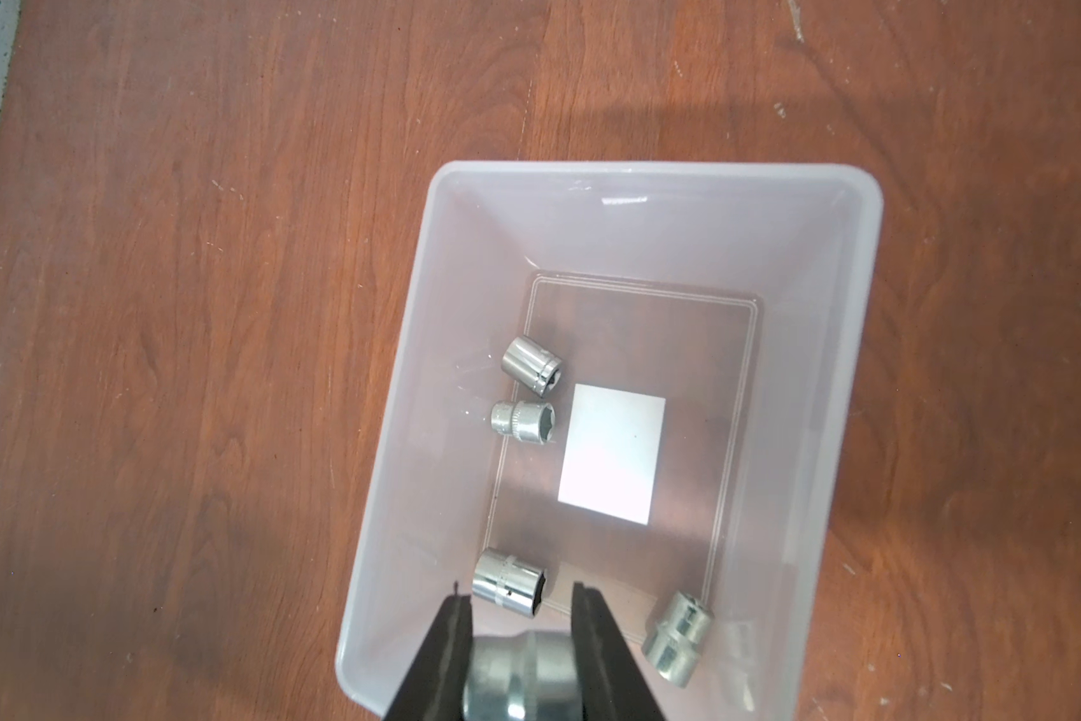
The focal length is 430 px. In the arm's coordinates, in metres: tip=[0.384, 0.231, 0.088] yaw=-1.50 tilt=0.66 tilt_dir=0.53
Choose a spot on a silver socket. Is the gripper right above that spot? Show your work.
Silver socket: at (521, 689)
Spot straight below the gripper: (527, 620)
Error right in the image ≈ 0.008 m
Error up in the image ≈ -0.001 m
Image right, in the arm's axes = (cos(yaw), sin(yaw)) = (cos(-1.50), sin(-1.50)) = (0.071, -0.997)
Image up, in the arm's axes = (-sin(yaw), cos(yaw)) = (0.997, 0.071)
Move = error right × image right + error up × image up = 0.008 × (0.071, -0.997) + (-0.001) × (0.997, 0.071) = (0.000, -0.008) m
Target = tip + move = (0.384, 0.231) + (0.000, -0.008) = (0.384, 0.223) m
Distance to move = √(0.000² + (-0.008)²) = 0.008 m
Lined up (within 0.02 m)? 0.008 < 0.02, so yes
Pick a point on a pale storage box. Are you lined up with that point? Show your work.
Pale storage box: at (852, 330)
Spot straight below the gripper: (527, 620)
Error right in the image ≈ 0.067 m
Error up in the image ≈ 0.058 m
Image right, in the arm's axes = (cos(yaw), sin(yaw)) = (cos(-1.50), sin(-1.50)) = (0.071, -0.997)
Image up, in the arm's axes = (-sin(yaw), cos(yaw)) = (0.997, 0.071)
Move = error right × image right + error up × image up = 0.067 × (0.071, -0.997) + 0.058 × (0.997, 0.071) = (0.063, -0.063) m
Target = tip + move = (0.384, 0.231) + (0.063, -0.063) = (0.447, 0.168) m
Distance to move = √(0.063² + (-0.063)²) = 0.089 m
Lined up (within 0.02 m)? 0.089 ≥ 0.02, so no
